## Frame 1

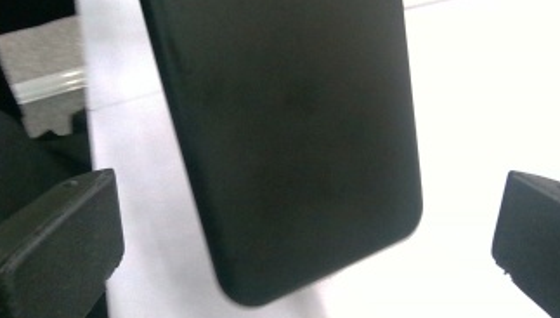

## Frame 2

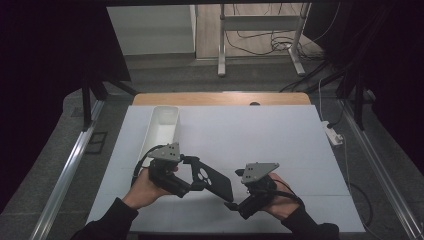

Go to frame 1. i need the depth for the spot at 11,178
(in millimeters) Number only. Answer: 241
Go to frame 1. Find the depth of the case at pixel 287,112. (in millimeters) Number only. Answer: 106
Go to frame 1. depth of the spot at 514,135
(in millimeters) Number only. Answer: 243
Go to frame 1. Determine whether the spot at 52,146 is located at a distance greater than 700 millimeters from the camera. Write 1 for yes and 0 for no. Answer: 0
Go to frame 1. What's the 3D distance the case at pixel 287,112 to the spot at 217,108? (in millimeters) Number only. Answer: 20
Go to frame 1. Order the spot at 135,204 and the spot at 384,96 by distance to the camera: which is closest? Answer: spot at 384,96
